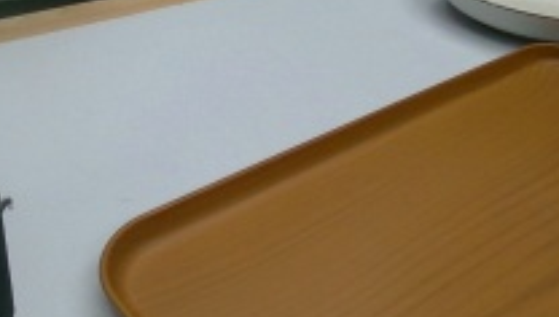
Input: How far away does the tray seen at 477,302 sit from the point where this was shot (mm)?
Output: about 237 millimetres
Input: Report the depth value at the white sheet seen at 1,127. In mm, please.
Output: about 316 millimetres
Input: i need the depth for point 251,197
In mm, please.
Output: about 278 millimetres
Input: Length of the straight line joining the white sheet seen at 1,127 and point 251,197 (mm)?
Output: about 151 millimetres
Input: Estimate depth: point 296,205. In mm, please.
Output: about 277 millimetres
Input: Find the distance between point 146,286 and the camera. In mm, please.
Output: about 227 millimetres
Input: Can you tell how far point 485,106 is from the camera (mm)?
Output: about 373 millimetres
